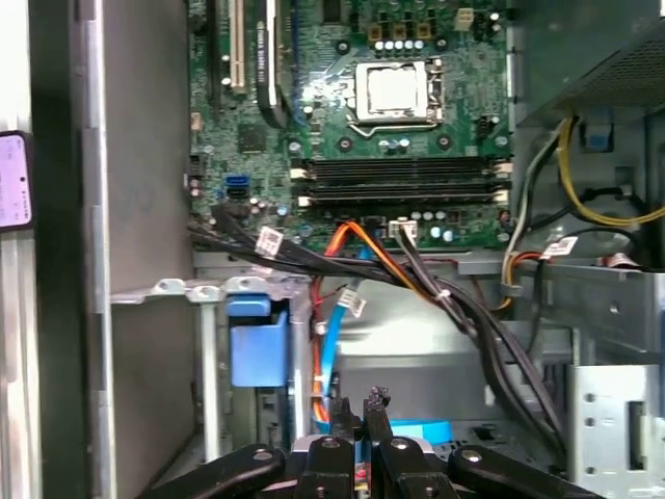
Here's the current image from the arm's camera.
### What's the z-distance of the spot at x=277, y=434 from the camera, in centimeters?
18.6 cm

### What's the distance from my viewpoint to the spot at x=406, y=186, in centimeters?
30.6 cm

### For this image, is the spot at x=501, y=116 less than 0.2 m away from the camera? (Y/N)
N

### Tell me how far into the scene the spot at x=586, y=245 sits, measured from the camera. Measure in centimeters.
31.7 cm

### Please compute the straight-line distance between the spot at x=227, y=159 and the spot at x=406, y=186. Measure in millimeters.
139 mm

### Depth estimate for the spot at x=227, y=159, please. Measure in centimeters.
31.8 cm

